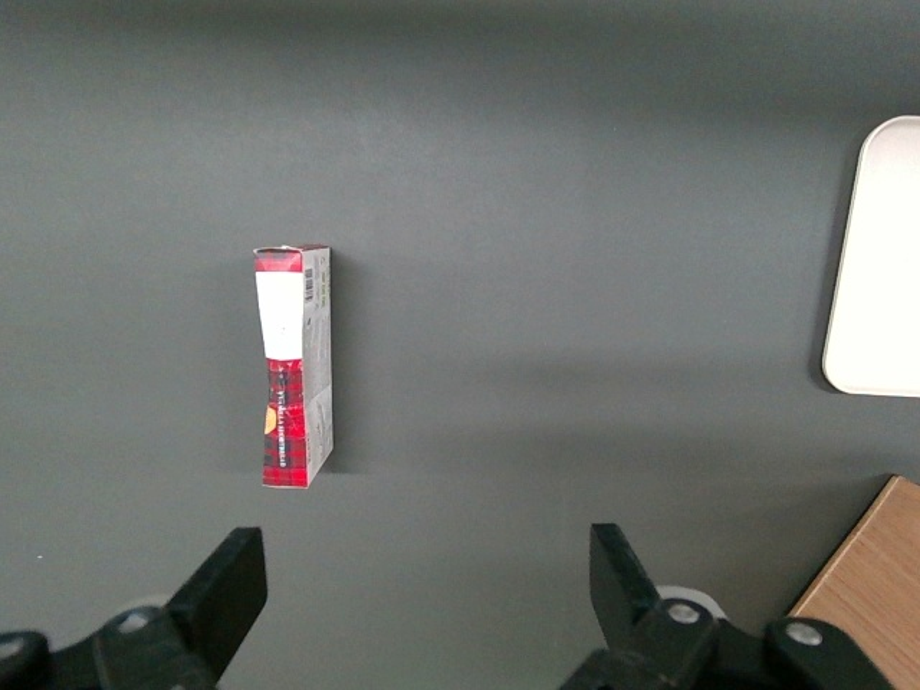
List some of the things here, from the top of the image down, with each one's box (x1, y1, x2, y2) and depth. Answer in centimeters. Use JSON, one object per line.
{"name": "white tray", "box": [824, 116, 920, 397], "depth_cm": 53.7}
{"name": "red and white box", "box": [254, 244, 334, 489], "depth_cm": 42.8}
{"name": "brown wooden board", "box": [791, 476, 920, 690], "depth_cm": 53.8}

